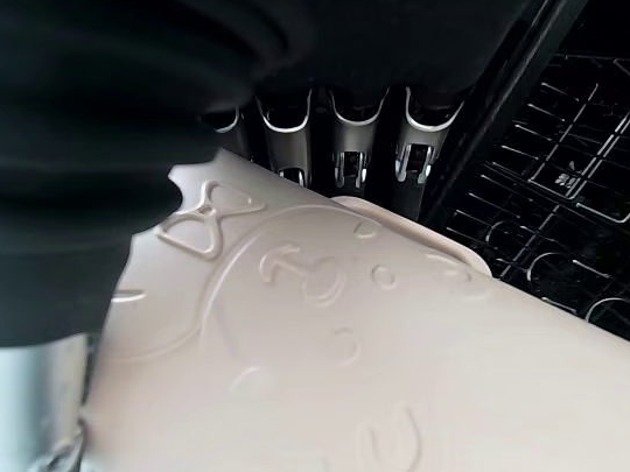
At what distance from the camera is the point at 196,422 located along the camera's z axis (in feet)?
0.222

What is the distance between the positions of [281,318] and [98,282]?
0.112 ft

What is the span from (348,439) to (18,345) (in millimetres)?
56

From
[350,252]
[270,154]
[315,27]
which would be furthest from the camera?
[270,154]

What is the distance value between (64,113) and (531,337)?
93 mm

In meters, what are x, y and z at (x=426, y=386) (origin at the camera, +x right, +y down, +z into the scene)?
(0.022, 0.030, 0.072)

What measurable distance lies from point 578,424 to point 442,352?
0.094 ft

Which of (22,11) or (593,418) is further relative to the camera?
(593,418)

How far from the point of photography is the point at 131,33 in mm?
46

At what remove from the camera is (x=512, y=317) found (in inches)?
3.22

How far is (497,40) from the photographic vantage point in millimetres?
72

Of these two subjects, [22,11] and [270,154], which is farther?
[270,154]

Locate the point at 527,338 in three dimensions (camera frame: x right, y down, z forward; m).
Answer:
(0.046, 0.022, 0.079)

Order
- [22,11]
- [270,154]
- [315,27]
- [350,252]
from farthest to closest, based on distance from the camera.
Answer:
[270,154] → [350,252] → [315,27] → [22,11]

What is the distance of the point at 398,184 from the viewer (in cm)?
11.9

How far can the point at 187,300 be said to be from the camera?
7.9 cm

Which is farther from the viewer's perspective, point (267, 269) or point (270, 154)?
point (270, 154)

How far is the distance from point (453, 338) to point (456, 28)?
60 mm

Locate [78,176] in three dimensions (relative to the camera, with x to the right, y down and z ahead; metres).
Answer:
(-0.033, -0.008, 0.052)

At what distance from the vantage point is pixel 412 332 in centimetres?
7.7

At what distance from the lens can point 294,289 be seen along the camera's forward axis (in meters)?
0.080

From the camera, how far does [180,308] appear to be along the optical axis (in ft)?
0.257

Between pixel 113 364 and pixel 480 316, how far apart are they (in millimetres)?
77
